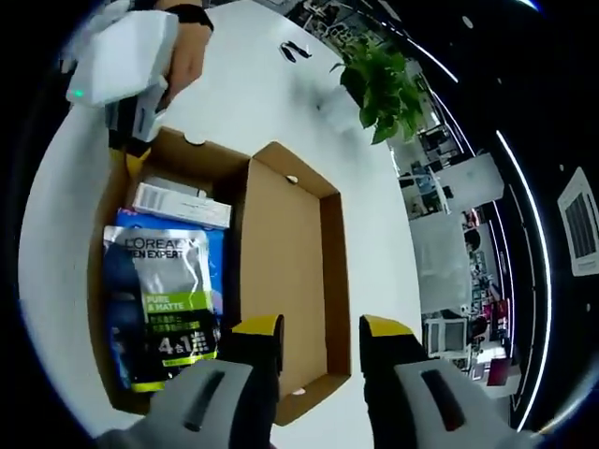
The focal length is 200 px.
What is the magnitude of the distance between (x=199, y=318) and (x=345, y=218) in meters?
0.403

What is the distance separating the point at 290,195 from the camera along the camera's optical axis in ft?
0.913

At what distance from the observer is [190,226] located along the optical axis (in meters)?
0.185

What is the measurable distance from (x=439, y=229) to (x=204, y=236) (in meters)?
0.981

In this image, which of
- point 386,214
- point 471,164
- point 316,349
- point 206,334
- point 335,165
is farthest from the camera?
point 471,164

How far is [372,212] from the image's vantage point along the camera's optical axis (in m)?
0.599

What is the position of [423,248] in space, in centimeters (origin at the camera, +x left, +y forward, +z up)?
(-54.9, 85.9, -10.1)

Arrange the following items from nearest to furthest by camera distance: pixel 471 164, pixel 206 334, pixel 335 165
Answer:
pixel 206 334 → pixel 335 165 → pixel 471 164

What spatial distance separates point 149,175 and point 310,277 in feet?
0.865

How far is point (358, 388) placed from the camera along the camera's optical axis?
35.6 centimetres

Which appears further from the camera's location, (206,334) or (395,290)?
(395,290)

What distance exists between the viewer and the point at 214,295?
0.184 m

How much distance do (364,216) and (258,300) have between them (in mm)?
436

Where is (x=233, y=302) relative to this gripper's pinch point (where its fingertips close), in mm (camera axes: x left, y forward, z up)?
(92, 53, -21)

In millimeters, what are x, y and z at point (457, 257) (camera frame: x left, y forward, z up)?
(-685, 740, -141)

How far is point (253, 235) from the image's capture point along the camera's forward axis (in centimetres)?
20.6

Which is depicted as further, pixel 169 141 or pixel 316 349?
pixel 316 349

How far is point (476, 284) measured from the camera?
10.423 ft

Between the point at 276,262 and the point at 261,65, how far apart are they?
0.601 meters

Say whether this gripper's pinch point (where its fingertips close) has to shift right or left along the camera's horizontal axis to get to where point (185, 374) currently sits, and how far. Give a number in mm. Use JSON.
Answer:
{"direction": "left", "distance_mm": 59}

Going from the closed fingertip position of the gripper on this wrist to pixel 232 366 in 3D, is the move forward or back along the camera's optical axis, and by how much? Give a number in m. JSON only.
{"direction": "back", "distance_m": 0.069}

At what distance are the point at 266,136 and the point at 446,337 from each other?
263.4 cm

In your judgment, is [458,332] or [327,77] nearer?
[327,77]

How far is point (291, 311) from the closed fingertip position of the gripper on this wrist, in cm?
11.6

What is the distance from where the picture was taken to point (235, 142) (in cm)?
32.1

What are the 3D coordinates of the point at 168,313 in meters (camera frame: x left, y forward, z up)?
(0.138, 0.138, -0.082)

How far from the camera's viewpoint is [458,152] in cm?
378.6
